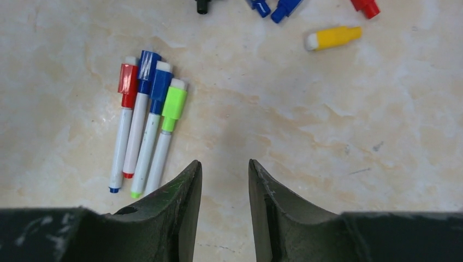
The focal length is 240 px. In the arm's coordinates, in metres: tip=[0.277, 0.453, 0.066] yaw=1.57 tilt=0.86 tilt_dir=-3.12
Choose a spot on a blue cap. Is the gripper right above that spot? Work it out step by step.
Blue cap: at (150, 57)
Where the gripper would land: (227, 156)
Gap right in the picture: about -0.059 m
Gap up in the picture: about 0.078 m
Picture right, in the arm's axes = (cos(yaw), sin(yaw)) = (cos(1.57), sin(1.57)) = (0.001, 1.000)
Picture up, in the arm's axes = (-sin(yaw), cos(yaw)) = (-1.000, 0.001)
Move = gap right * picture right + gap up * picture up = -0.059 * (0.001, 1.000) + 0.078 * (-1.000, 0.001) = (-0.078, -0.059) m
Goal = tip + move = (0.277, 0.453) + (-0.078, -0.059) = (0.199, 0.394) m
Length of the move = sqrt((-0.078)^2 + (-0.059)^2) = 0.098 m
Lined up (within 0.02 m)? 0.098 >= 0.02, so no
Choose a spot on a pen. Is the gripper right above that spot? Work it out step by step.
Pen: at (162, 76)
Where the gripper would land: (227, 156)
Gap right in the picture: about -0.050 m
Gap up in the picture: about 0.063 m
Picture right, in the arm's axes = (cos(yaw), sin(yaw)) = (cos(1.57), sin(1.57)) = (0.001, 1.000)
Picture up, in the arm's axes = (-sin(yaw), cos(yaw)) = (-1.000, 0.001)
Move = gap right * picture right + gap up * picture up = -0.050 * (0.001, 1.000) + 0.063 * (-1.000, 0.001) = (-0.063, -0.050) m
Goal = tip + move = (0.277, 0.453) + (-0.063, -0.050) = (0.214, 0.403) m
Length of the move = sqrt((-0.063)^2 + (-0.050)^2) = 0.080 m
Lined up (within 0.02 m)? 0.080 >= 0.02, so no
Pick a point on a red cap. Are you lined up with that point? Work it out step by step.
Red cap: at (129, 69)
Where the gripper would land: (227, 156)
Gap right in the picture: about -0.076 m
Gap up in the picture: about 0.069 m
Picture right, in the arm's axes = (cos(yaw), sin(yaw)) = (cos(1.57), sin(1.57)) = (0.001, 1.000)
Picture up, in the arm's axes = (-sin(yaw), cos(yaw)) = (-1.000, 0.001)
Move = gap right * picture right + gap up * picture up = -0.076 * (0.001, 1.000) + 0.069 * (-1.000, 0.001) = (-0.069, -0.076) m
Goal = tip + move = (0.277, 0.453) + (-0.069, -0.076) = (0.208, 0.377) m
Length of the move = sqrt((-0.069)^2 + (-0.076)^2) = 0.103 m
Lined up (within 0.02 m)? 0.103 >= 0.02, so no
